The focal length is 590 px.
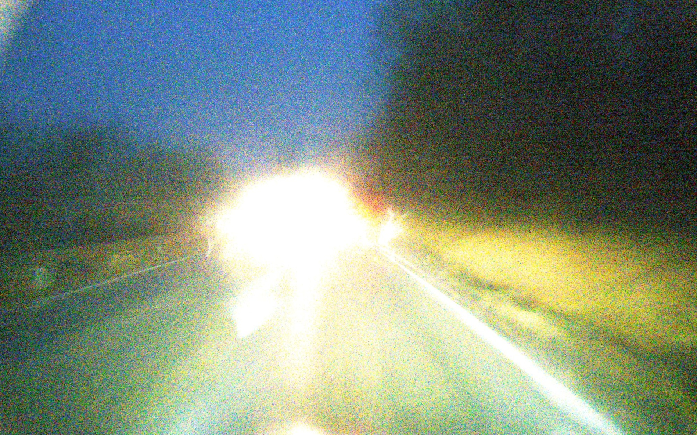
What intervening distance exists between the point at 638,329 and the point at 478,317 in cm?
241

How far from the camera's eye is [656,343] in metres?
6.72

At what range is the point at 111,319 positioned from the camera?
28.4 feet

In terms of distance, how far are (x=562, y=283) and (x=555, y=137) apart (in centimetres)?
959

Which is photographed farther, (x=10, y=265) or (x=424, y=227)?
(x=424, y=227)

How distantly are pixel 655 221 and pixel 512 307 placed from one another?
14.0 feet

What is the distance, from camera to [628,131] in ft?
48.5

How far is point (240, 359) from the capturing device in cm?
648

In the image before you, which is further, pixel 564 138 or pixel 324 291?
pixel 564 138

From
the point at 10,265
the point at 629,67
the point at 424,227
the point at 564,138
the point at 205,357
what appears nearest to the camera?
the point at 205,357

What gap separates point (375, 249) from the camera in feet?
82.5

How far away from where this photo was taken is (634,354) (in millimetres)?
6569

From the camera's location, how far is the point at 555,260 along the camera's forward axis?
12208 mm

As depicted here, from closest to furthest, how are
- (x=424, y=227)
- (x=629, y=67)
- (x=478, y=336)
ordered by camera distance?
1. (x=478, y=336)
2. (x=629, y=67)
3. (x=424, y=227)

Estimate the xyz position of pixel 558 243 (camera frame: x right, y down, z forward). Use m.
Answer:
(4.80, 0.57, 13.52)

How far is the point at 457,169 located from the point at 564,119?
16.4m

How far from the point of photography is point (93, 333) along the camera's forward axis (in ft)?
24.8

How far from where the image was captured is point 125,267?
17.0 m

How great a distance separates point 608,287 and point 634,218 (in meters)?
3.84

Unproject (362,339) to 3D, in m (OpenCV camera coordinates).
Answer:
(0.17, 1.44, 7.35)

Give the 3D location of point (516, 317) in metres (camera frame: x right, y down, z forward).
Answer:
(2.43, 1.38, 8.53)

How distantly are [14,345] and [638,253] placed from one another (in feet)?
30.7
